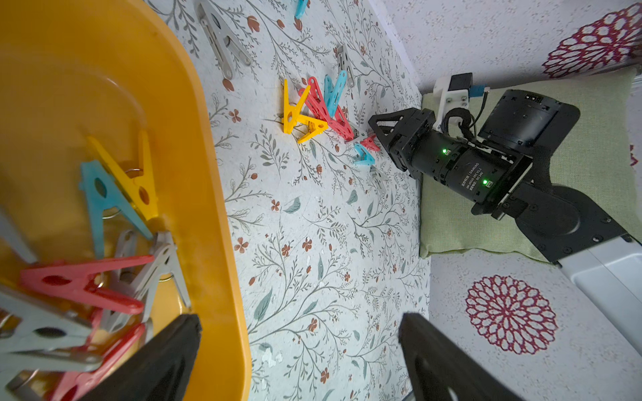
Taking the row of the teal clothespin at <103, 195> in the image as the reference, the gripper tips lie below it.
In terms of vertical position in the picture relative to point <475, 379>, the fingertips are further up.
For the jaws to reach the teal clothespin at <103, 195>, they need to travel 122 mm to the left, 28 mm up and 61 mm forward.
